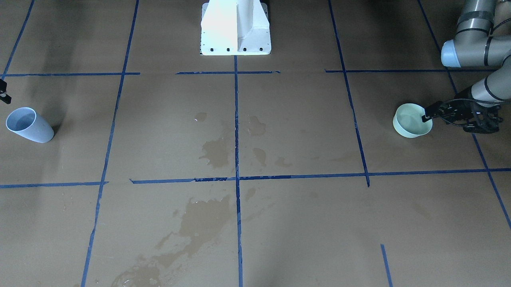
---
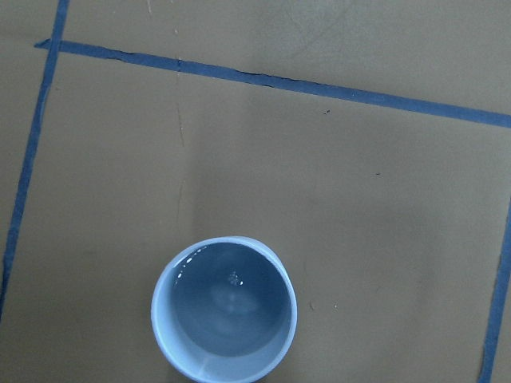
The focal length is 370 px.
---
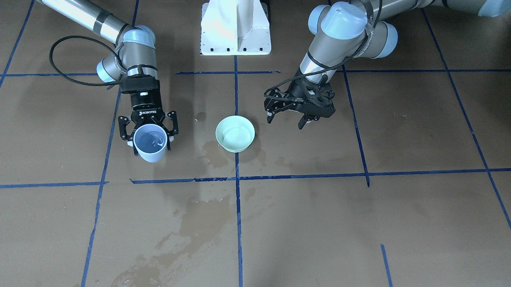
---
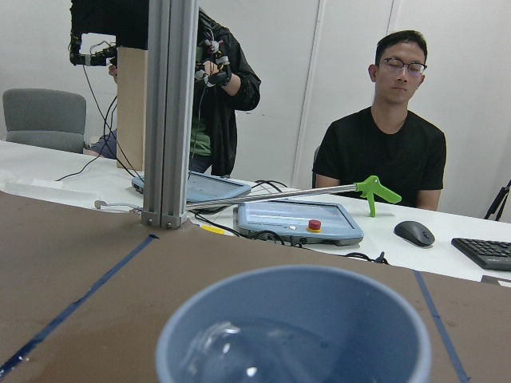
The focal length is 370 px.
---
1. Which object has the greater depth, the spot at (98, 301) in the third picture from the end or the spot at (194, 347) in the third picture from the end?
The spot at (98, 301) in the third picture from the end
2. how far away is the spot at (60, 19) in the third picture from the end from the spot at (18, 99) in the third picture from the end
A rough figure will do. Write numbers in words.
Eight centimetres
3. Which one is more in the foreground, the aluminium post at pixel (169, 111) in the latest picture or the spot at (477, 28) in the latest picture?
The aluminium post at pixel (169, 111) in the latest picture
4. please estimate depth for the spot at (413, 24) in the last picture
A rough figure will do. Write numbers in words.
Two hundred seventeen centimetres
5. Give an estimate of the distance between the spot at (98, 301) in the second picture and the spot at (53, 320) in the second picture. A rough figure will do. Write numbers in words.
Four centimetres
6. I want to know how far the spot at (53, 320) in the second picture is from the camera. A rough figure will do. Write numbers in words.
Thirty-one centimetres
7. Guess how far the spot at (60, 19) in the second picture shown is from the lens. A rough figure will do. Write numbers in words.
Thirty-two centimetres
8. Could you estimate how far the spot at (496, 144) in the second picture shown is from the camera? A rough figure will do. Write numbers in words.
Twenty-nine centimetres
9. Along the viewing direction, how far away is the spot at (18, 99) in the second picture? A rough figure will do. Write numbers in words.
Thirty-two centimetres
